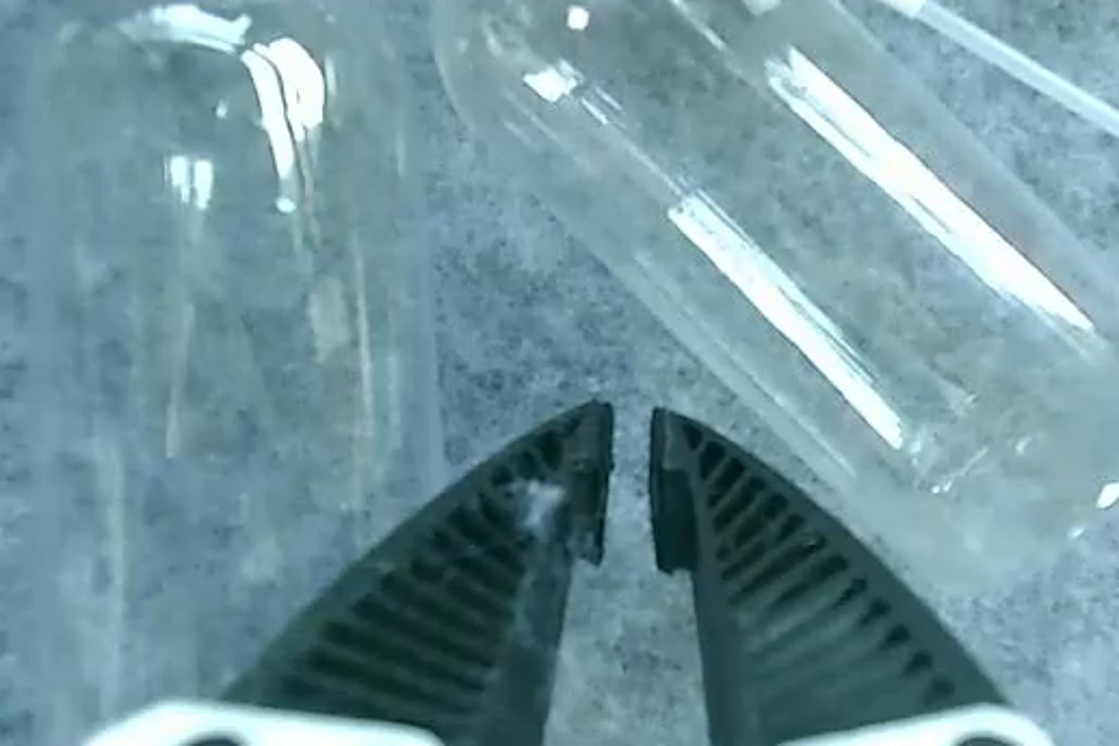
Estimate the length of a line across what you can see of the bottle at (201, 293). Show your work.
Physical size ≈ 4.9 cm
Opposite edges: (34, 295), (424, 292)
Size in the image = √((424 − 34)² + (295 − 292)²) = 390 px
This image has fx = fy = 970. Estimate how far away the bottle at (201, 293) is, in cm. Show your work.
Distance from the camera = focal length × physical size / size in the image = 970 × 4.9 / 390 = 12.2 cm
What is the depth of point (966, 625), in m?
0.136
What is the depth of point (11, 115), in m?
0.129
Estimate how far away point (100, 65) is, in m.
0.131
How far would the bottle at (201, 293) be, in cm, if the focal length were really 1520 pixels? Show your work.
Distance from the camera = focal length × physical size / size in the image = 1520 × 4.9 / 390 = 19.1 cm
